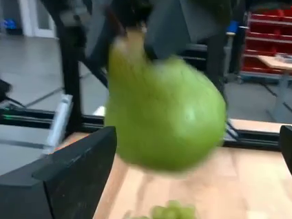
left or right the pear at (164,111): left
